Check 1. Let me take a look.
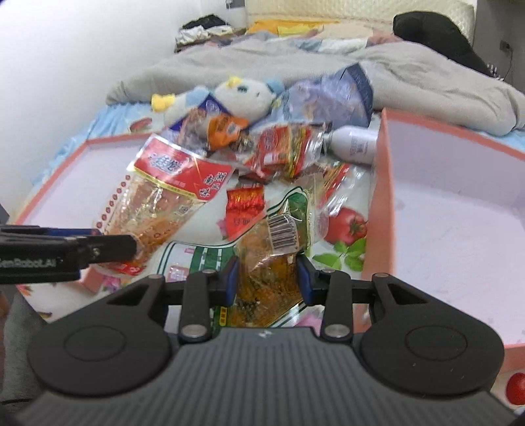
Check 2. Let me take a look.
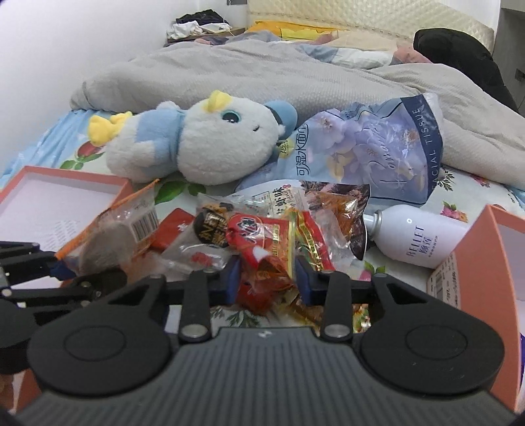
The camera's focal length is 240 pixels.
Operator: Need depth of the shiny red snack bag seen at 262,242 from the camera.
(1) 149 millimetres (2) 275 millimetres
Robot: 1
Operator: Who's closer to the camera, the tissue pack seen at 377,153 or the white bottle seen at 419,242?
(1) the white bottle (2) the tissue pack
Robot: 1
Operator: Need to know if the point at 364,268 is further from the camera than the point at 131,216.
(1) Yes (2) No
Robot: 1
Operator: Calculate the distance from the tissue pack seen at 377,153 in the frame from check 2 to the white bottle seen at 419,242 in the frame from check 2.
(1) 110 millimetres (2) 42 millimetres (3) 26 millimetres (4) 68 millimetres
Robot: 1
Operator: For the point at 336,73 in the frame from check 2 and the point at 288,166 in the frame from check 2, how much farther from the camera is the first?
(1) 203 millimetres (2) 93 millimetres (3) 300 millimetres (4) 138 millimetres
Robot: 1
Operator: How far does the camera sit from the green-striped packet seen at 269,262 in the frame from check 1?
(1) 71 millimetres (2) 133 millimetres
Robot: 2
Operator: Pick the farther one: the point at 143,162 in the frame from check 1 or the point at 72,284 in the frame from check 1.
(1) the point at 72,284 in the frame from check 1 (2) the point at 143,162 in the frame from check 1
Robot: 1
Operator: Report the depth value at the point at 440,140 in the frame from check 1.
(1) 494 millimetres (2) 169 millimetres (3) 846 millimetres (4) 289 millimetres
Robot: 4
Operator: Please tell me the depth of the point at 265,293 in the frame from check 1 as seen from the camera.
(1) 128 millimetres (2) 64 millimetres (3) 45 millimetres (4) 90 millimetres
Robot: 1
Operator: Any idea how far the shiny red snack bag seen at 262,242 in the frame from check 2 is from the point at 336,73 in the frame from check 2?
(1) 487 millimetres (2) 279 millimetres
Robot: 1
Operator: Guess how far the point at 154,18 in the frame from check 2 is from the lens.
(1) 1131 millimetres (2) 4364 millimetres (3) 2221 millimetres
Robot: 1
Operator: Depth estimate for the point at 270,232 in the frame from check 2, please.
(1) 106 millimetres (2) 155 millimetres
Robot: 2
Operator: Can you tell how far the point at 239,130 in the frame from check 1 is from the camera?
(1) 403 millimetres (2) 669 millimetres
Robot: 1
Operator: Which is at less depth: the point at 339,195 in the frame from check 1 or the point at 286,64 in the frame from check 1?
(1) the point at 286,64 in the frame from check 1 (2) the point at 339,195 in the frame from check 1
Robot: 2
